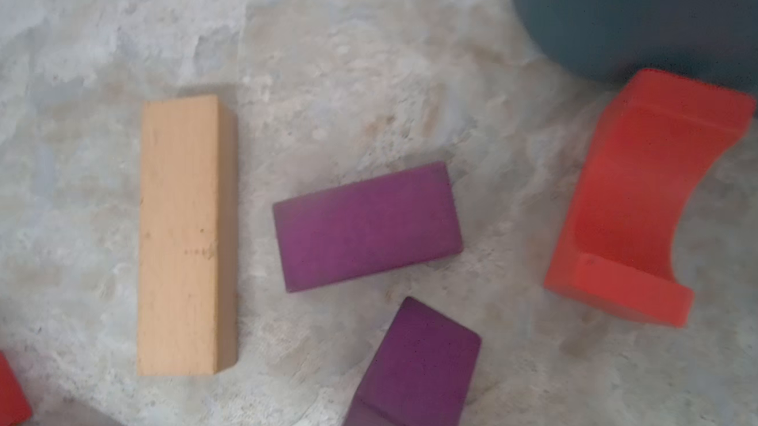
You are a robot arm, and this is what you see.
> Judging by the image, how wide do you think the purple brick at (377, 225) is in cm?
about 2.8 centimeters
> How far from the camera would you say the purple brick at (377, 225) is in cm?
about 12.5 centimeters
